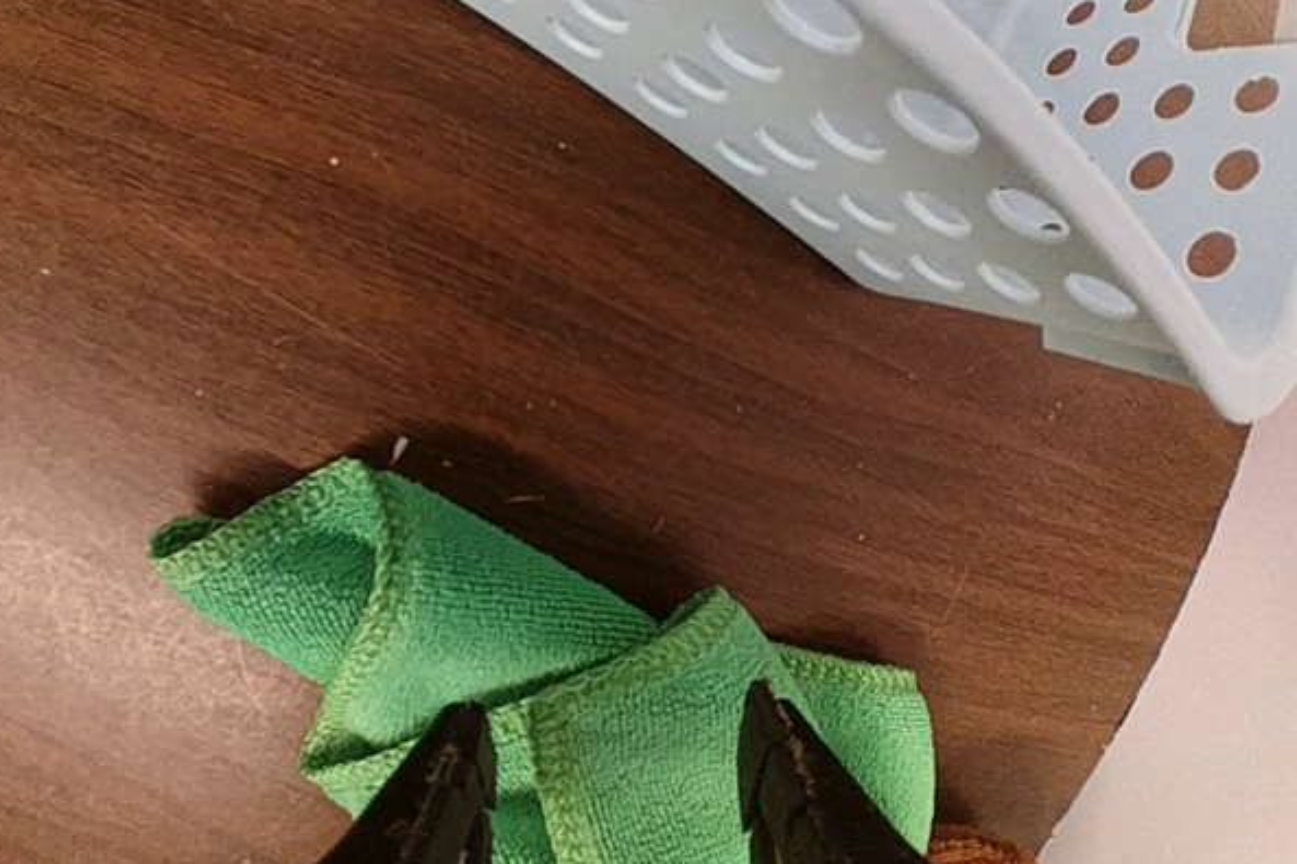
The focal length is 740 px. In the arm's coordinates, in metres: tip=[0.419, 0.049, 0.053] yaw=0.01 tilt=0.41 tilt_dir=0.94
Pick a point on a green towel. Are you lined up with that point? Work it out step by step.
Green towel: pixel (449, 613)
Going straight down, the gripper lands at: (606, 709)
Offset right in the image ≈ -0.021 m
Offset up in the image ≈ 0.013 m
Image right, in the arm's axes = (cos(yaw), sin(yaw)) = (cos(0.01), sin(0.01)) = (1.000, 0.010)
Image up, in the arm's axes = (-sin(yaw), cos(yaw)) = (-0.010, 1.000)
Move = offset right * image right + offset up * image up = -0.021 * (1.000, 0.010) + 0.013 * (-0.010, 1.000) = (-0.021, 0.013) m
New position = tip + move = (0.419, 0.049) + (-0.021, 0.013) = (0.398, 0.062) m
Distance to move = sqrt((-0.021)^2 + 0.013^2) = 0.025 m
Lined up (within 0.02 m)? 0.025 >= 0.02, so no
